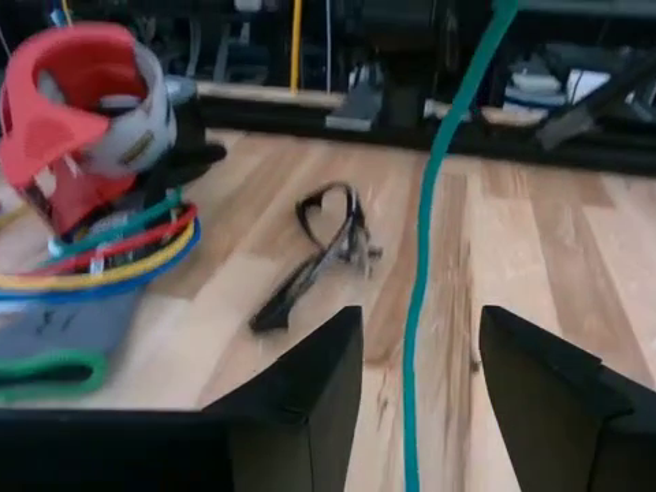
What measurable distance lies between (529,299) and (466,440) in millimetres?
116

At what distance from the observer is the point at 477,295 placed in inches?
10.88

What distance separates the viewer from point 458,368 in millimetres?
228

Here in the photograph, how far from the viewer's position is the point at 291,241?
1.095 ft

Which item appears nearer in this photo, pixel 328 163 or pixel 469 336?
pixel 469 336

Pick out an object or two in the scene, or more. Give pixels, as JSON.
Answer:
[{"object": "thin black cord", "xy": [324, 246]}]

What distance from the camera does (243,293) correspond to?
284mm

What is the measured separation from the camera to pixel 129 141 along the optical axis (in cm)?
30.5

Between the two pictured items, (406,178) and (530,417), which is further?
(406,178)

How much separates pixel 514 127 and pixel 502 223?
0.570 ft

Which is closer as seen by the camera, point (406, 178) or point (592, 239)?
point (592, 239)

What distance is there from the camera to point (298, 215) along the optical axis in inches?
13.95

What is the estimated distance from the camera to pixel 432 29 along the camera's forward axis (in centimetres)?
39.4

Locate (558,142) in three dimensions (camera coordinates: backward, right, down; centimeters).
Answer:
(-43.4, 23.7, -10.6)

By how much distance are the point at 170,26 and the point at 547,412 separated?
3.428 meters

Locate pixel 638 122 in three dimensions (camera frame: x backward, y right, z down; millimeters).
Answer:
(-474, 356, -142)

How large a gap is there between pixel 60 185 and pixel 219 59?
103.20 inches

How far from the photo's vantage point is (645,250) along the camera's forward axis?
315mm
